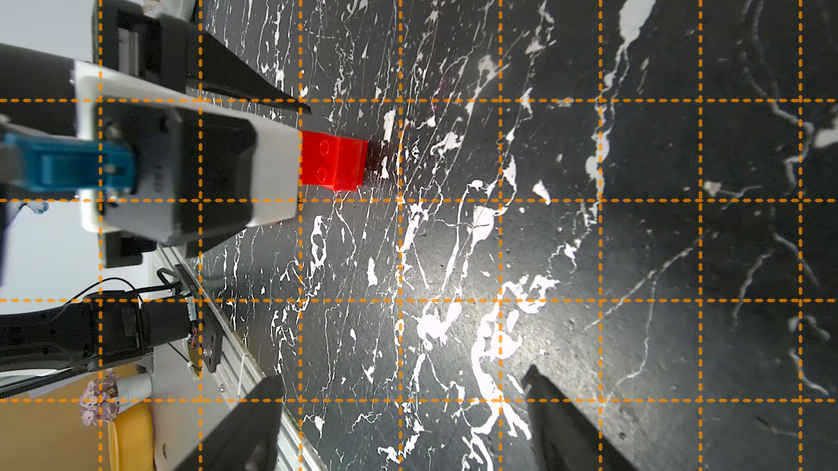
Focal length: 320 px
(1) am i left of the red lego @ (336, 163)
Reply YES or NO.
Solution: NO
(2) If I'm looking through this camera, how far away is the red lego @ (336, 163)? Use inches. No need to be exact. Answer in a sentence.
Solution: I'd say 8 inches.
